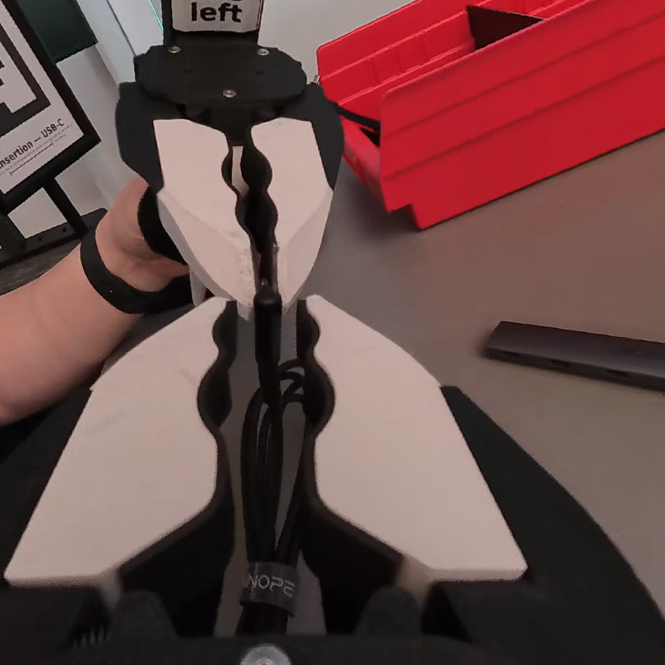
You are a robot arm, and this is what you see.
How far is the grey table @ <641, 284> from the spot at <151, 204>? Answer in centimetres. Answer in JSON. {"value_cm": 24}
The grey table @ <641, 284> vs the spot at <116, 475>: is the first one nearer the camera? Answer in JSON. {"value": false}
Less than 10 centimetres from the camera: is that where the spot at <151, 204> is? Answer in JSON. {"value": false}
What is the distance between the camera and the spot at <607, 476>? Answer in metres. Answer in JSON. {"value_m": 0.20}
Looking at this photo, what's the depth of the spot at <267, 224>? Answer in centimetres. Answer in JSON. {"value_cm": 17}
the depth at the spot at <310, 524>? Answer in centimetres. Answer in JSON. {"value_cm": 8}
